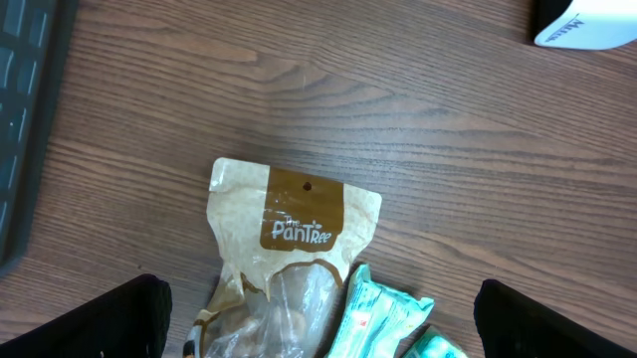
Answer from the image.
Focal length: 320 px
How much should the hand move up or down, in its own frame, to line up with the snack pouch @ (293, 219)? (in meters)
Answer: Move the gripper 0.066 m down.
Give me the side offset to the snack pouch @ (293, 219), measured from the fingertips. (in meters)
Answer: Best guess: 0.020 m to the left.
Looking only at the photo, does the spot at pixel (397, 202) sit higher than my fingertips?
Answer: Yes.
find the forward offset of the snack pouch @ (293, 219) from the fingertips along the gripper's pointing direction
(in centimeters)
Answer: Approx. 14.2 cm.
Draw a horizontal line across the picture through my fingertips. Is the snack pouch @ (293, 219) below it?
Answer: No.
